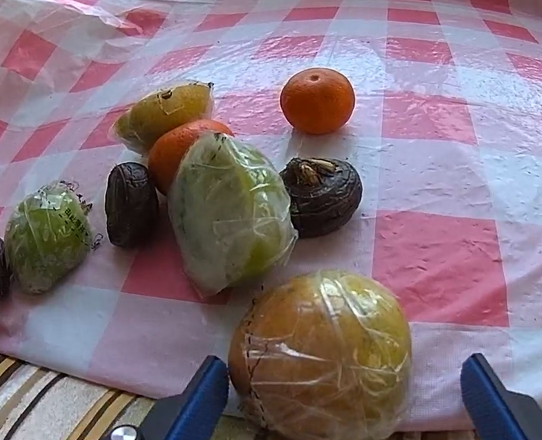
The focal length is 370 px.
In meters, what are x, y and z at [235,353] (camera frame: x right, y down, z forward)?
(-0.012, 0.041, 0.108)

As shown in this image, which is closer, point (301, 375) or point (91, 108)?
point (301, 375)

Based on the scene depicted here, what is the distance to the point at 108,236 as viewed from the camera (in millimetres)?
175

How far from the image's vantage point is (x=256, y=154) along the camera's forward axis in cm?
12.7

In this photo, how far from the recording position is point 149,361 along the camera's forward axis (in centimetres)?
13.5

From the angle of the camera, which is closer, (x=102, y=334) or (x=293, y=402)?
(x=293, y=402)

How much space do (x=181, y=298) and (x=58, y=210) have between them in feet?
0.283

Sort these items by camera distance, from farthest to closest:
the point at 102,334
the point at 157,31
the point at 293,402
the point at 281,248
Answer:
the point at 157,31 > the point at 102,334 > the point at 281,248 > the point at 293,402

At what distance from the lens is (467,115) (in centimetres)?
20.3

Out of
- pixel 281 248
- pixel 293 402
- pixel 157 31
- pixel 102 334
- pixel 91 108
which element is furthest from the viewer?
pixel 157 31

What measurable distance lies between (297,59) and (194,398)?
26.9cm

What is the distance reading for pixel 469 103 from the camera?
212 mm

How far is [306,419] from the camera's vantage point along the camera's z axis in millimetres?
91

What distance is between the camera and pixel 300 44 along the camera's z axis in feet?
1.012

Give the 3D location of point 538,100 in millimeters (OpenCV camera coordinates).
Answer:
(191, -98, 209)

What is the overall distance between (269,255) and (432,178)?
9.9cm

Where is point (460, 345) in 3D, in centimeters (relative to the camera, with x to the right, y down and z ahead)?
(6.8, 4.5, 11.4)

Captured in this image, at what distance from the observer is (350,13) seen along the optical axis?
1.185 feet

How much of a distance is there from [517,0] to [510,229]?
45.0cm

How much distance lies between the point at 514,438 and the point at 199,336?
116 millimetres

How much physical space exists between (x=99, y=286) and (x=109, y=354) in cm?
3.9

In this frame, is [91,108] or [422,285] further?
[91,108]

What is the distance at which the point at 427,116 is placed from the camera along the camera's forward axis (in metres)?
0.206
